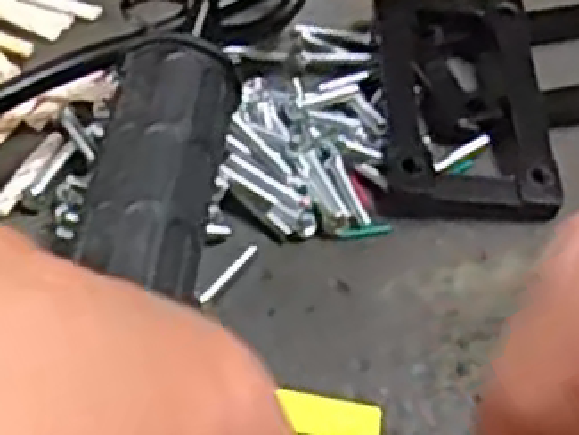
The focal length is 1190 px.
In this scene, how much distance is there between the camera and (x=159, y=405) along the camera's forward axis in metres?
0.084

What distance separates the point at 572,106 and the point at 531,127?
0.030m

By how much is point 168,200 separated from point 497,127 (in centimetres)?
10.6

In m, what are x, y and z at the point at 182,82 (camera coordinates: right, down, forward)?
(-0.023, -0.029, 0.255)

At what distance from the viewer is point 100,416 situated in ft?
0.260

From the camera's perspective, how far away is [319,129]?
29.5cm

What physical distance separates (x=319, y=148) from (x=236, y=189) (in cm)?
2.5

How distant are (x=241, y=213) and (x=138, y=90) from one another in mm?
42

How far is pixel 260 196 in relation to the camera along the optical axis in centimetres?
27.9

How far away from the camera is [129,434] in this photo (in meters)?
0.080

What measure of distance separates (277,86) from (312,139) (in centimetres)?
2.1

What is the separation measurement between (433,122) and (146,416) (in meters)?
0.235

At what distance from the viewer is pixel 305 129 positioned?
294 millimetres

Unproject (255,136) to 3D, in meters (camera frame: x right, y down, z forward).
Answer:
(-0.008, -0.020, 0.286)

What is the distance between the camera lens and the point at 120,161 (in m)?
0.240

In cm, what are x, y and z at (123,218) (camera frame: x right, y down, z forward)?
(-3.2, 0.0, 22.8)

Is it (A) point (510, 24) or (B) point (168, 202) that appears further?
(A) point (510, 24)

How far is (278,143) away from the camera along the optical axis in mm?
289

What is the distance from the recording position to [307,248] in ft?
0.901
